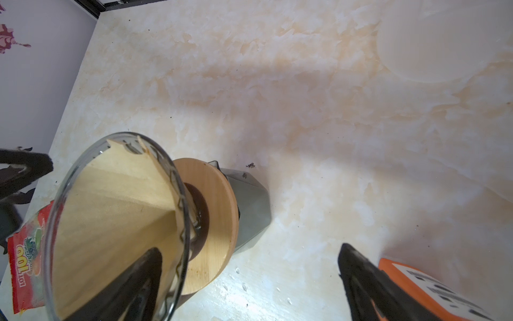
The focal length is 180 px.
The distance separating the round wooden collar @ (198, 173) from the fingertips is 7.9 cm.
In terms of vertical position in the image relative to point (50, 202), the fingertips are further down.
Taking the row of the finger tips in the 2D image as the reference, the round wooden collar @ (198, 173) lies above it.
